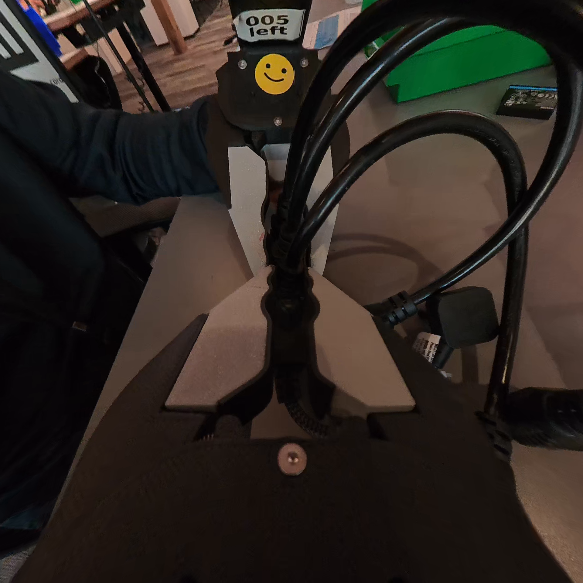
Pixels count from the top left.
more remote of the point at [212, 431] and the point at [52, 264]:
the point at [52, 264]
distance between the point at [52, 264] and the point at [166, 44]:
601.3 cm
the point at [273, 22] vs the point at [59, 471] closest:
the point at [273, 22]
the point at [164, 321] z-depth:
23.7 cm
